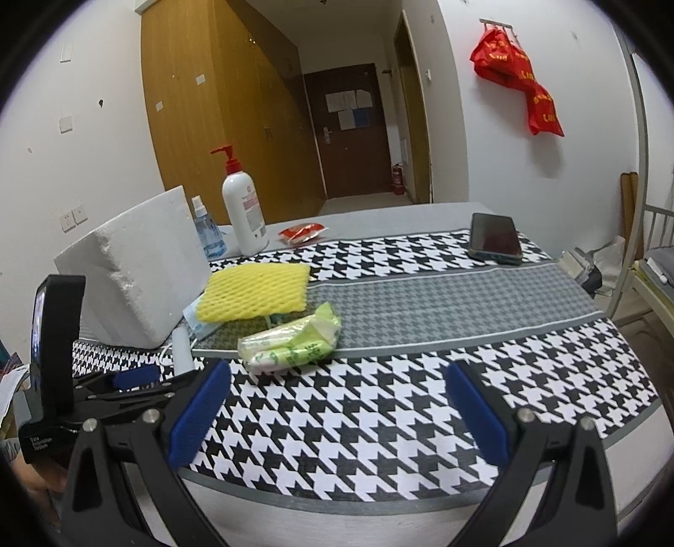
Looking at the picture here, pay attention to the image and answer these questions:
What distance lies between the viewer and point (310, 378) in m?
0.19

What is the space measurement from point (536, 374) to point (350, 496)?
0.16 m

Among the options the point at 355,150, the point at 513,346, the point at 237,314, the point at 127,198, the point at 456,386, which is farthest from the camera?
the point at 355,150

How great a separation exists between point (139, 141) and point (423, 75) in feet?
6.47

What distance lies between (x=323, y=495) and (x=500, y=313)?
0.21 m

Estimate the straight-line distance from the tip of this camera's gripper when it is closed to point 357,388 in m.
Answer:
0.06

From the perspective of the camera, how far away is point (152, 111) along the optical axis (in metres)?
1.07

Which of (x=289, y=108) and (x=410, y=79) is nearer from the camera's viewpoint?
(x=410, y=79)

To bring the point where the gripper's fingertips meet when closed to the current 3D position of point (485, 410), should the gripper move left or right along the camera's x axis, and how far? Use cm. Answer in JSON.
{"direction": "right", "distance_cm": 4.9}

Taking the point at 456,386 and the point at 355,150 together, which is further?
the point at 355,150

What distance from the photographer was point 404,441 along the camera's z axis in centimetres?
13.6

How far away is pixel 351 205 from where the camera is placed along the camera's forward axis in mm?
3325

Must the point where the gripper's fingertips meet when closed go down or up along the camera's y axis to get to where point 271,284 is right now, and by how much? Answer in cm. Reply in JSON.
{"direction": "up", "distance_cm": 3.8}

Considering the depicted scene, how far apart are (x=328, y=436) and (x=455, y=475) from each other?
8.5 centimetres

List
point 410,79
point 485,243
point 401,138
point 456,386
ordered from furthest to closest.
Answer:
1. point 401,138
2. point 410,79
3. point 485,243
4. point 456,386

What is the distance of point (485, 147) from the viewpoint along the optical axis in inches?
38.85

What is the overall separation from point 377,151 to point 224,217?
2749 millimetres

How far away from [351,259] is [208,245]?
0.985ft

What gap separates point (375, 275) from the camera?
0.31m

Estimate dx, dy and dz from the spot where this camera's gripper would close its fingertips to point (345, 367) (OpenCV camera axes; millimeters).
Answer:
(5, 28, 69)

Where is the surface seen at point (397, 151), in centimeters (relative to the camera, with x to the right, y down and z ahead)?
(86.8, -197.2, 332.6)

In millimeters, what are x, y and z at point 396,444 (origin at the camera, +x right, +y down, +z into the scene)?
(36, 98, 135)

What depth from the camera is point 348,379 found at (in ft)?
0.61

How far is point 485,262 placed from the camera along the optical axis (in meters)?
0.29

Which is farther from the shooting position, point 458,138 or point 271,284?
point 458,138

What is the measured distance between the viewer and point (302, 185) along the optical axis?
2.66 metres

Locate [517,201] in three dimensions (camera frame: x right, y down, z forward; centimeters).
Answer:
(98.0, -46.4, 109.9)
